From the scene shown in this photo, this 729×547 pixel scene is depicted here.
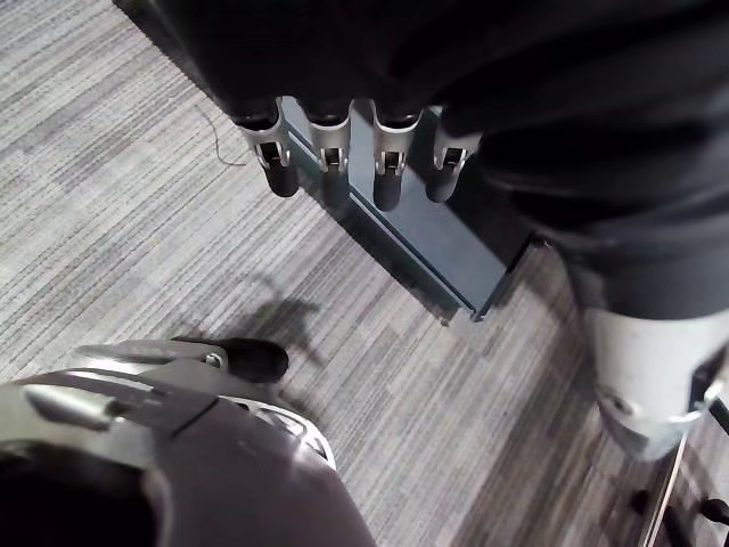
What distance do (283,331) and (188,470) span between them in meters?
0.436

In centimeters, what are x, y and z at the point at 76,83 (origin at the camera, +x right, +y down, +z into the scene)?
(-44.8, -30.0, 51.8)

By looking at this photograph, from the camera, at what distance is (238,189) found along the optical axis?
1.898 feet

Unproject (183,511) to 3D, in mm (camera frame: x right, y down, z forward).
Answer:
(-69, 82, 126)

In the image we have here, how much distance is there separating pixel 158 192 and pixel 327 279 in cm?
29.4

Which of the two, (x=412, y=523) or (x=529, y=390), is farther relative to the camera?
(x=529, y=390)

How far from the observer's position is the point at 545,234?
8.0 cm

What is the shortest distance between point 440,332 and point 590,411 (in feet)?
1.362

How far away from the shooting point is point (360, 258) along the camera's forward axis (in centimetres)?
63.2

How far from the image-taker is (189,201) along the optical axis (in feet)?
1.815

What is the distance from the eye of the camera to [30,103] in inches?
19.47

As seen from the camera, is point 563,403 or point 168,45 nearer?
point 168,45

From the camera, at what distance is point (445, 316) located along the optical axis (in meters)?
0.676

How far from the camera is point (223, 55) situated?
0.234 feet

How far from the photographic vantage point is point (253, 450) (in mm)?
181

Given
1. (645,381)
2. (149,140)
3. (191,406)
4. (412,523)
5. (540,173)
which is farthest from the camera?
(412,523)

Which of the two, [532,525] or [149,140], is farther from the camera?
[532,525]

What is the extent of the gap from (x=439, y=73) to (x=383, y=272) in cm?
58.0

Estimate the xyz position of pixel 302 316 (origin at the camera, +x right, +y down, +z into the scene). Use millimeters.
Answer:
(-123, 55, 587)

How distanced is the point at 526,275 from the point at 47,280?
0.832 metres

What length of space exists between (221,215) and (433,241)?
34.3 centimetres

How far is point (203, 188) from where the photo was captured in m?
0.561

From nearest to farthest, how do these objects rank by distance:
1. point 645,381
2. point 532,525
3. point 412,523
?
point 645,381, point 412,523, point 532,525
